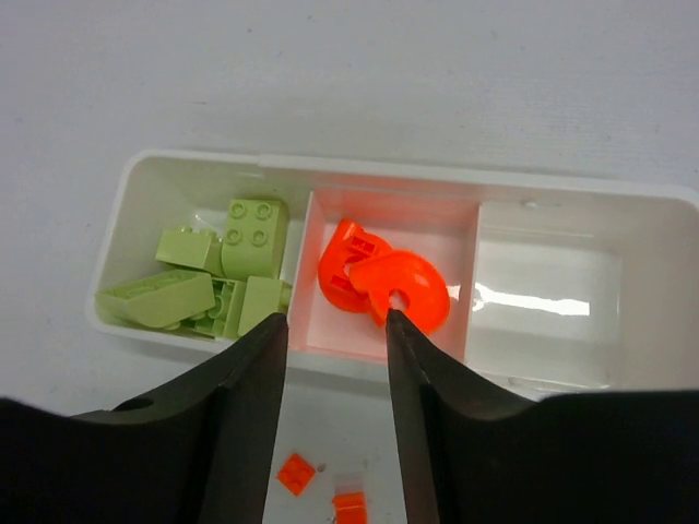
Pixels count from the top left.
How much distance separates the camera from point (415, 399) in mm?
78

What's the camera's distance to point (377, 391) in mm?
239

Pick the farther one: point (305, 469) or point (280, 114).
point (280, 114)

Can you see whether point (54, 45) or point (524, 216) is farther from the camera?
point (54, 45)

So how far away from us is point (21, 352) in this picture in mm?
282

What is the true 3D distance from point (305, 469) to point (21, 352) in mm?
206

